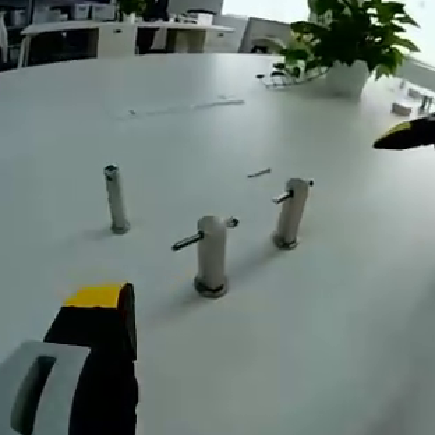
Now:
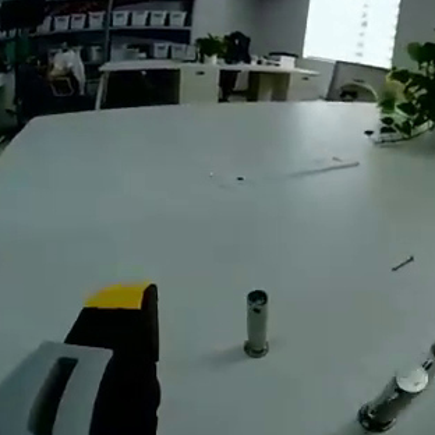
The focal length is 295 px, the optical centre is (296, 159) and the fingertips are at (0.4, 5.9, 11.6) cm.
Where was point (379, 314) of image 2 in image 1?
[229, 208]
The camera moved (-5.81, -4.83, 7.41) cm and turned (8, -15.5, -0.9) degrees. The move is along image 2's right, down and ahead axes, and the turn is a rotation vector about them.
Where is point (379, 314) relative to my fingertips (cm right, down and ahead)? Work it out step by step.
In image 1: (229, 208)
Lens distortion: too large to triangulate
Estimated depth ≈ 23.6 cm
Right of the camera ≈ 7.6 cm
Down from the camera ≈ 14.1 cm
Offset = (right, down, depth) − fingertips = (7.6, 14.1, 23.6) − (0.4, 5.9, 11.6) = (7.2, 8.2, 12.0) cm
Between the fingers? no
